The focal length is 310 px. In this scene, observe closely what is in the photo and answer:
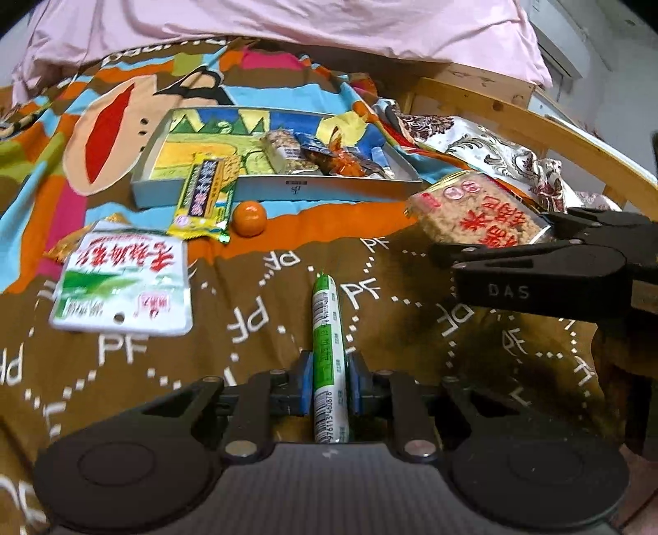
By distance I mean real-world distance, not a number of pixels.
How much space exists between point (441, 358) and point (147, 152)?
39.4 cm

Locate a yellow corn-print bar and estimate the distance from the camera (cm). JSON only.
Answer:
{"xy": [205, 198], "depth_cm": 25.4}

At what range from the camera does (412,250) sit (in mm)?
276

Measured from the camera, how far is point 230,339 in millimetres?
170

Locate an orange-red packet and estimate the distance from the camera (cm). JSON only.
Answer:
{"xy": [345, 163], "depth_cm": 36.7}

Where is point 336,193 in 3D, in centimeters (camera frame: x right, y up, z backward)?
(0.7, 10.7, -34.2)

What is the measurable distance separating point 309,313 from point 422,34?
792 mm

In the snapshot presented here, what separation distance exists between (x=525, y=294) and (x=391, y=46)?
771 millimetres

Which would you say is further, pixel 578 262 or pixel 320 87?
pixel 320 87

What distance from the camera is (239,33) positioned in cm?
50.1

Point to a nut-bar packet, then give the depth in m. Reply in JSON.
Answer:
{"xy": [283, 150], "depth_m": 0.354}

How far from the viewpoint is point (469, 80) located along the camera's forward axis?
0.56 metres

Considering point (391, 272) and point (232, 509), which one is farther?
point (391, 272)

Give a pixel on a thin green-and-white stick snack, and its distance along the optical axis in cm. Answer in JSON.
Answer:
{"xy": [327, 350], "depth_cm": 14.8}

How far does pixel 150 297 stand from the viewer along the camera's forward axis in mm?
170

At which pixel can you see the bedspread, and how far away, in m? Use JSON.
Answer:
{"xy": [255, 296], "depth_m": 0.201}

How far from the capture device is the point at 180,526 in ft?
0.11

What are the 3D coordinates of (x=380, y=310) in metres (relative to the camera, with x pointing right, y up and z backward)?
(0.036, -0.018, -0.217)

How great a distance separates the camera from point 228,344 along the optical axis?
0.17 m

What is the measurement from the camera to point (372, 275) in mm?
243

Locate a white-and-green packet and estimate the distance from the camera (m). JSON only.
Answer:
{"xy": [123, 283], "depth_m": 0.166}

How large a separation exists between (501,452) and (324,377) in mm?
91
